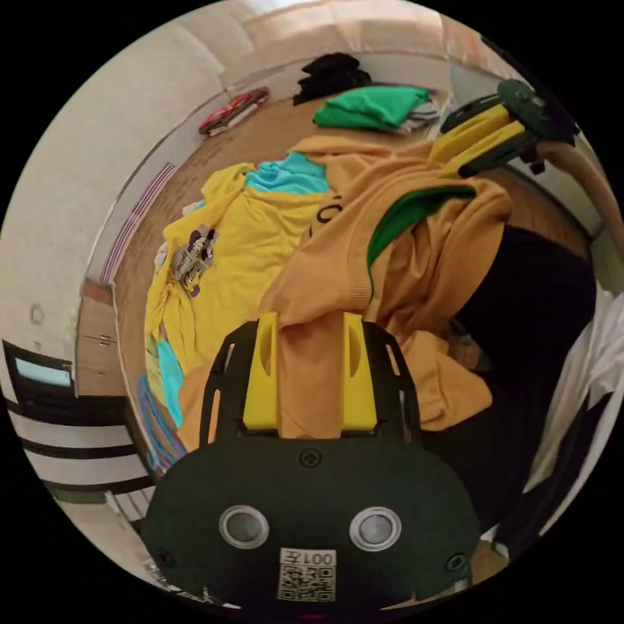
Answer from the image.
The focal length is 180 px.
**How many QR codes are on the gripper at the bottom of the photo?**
One

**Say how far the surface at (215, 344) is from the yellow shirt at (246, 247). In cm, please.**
approximately 22.4cm

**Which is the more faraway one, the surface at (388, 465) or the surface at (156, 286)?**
the surface at (156, 286)

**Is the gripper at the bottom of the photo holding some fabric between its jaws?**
Yes, it is.

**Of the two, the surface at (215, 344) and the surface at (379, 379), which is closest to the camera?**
the surface at (379, 379)

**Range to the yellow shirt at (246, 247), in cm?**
approximately 37.4cm

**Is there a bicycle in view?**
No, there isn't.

